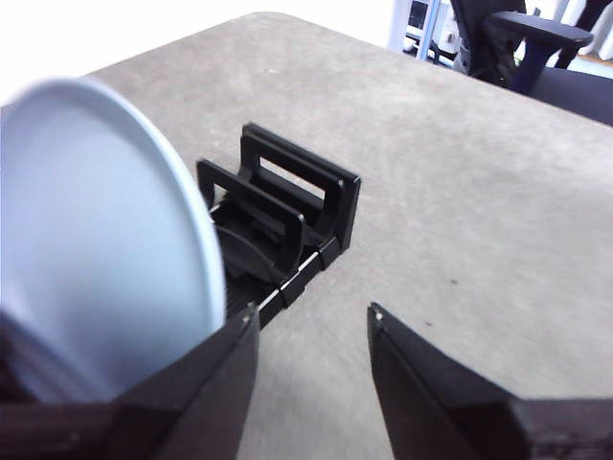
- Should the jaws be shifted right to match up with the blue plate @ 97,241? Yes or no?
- no
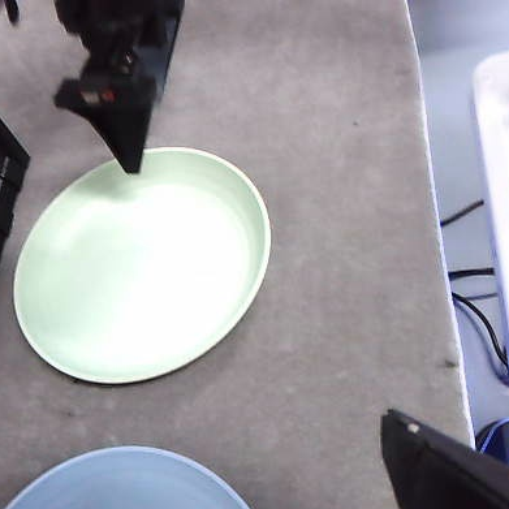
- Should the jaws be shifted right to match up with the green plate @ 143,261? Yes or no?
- no
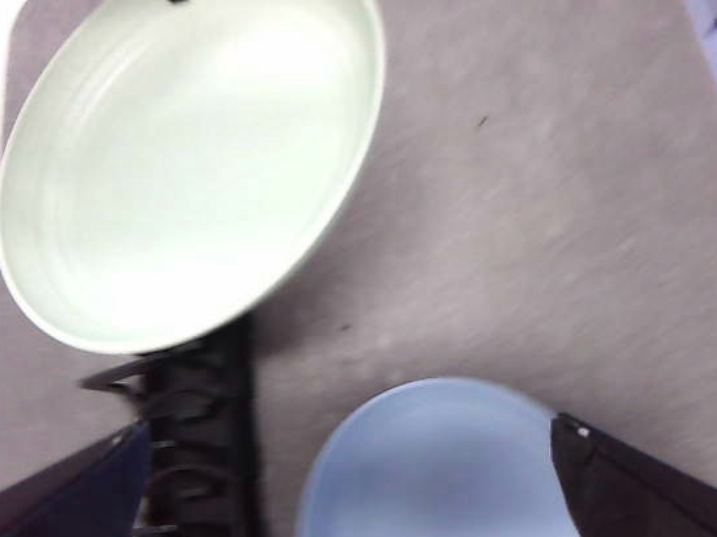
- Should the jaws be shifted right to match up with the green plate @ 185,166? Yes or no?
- no
